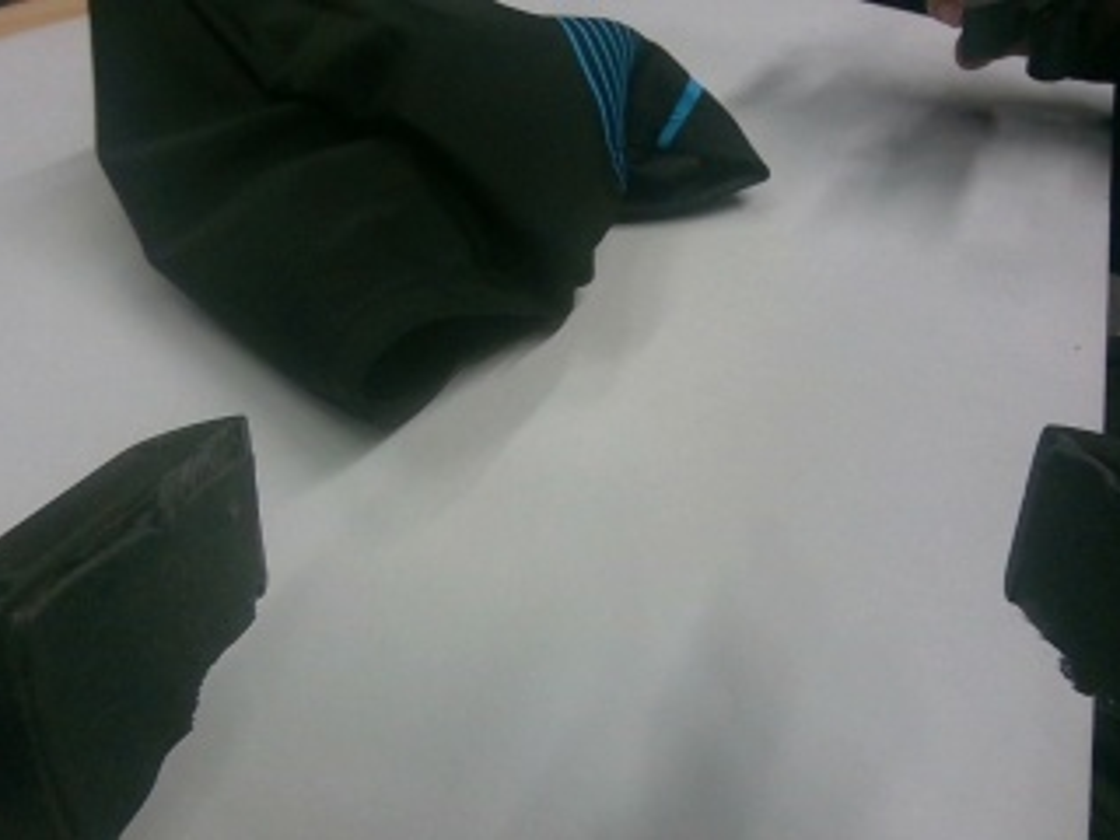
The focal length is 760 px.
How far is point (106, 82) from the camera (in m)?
0.240
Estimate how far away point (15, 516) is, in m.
0.182
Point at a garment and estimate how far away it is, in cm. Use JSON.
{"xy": [365, 194], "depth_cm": 21.5}
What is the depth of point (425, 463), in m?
0.203
